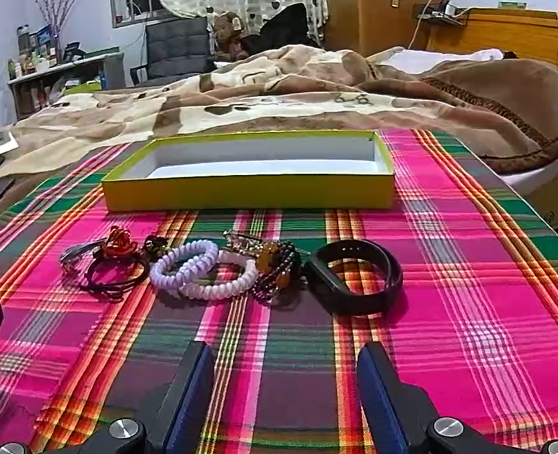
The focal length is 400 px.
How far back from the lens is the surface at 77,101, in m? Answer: 1.447 m
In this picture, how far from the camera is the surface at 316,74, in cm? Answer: 137.3 cm
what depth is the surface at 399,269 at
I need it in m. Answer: 0.232 m
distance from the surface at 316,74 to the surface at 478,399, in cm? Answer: 137.5 cm
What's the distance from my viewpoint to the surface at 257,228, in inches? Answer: 12.8 in
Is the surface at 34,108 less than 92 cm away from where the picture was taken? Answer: no
